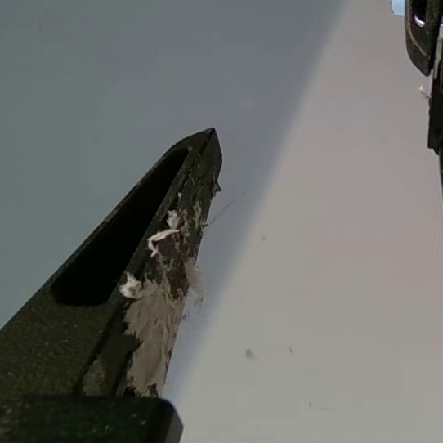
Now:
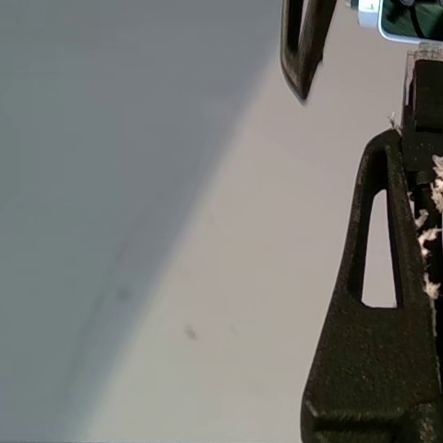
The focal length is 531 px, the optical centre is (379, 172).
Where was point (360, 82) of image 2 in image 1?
[400, 95]
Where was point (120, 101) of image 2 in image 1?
[170, 132]
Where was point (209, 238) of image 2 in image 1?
[263, 259]
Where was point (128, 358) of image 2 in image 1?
[193, 381]
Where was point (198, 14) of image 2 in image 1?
[238, 41]
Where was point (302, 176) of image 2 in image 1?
[349, 192]
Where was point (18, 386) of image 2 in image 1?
hidden
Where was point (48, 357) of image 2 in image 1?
hidden
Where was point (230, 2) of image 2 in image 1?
[267, 26]
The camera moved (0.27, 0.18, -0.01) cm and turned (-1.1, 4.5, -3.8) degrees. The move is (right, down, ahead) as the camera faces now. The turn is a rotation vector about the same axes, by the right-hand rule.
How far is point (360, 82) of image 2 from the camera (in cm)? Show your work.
In image 1: (400, 95)
Lens distortion: small
Corrected for the turn = (400, 95) rotated by (1.1, -4.5, 3.8) degrees = (364, 85)
Disparity in x = 364 − 360 = 4 px, too small to triangulate
Depth by eye ≈ 43.7 cm
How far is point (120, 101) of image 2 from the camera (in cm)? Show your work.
In image 1: (170, 132)
Lens distortion: small
Corrected for the turn = (170, 132) rotated by (1.1, -4.5, 3.8) degrees = (123, 104)
Disparity in x = 123 − 120 = 3 px, too small to triangulate
Depth by eye ≈ 35.9 cm
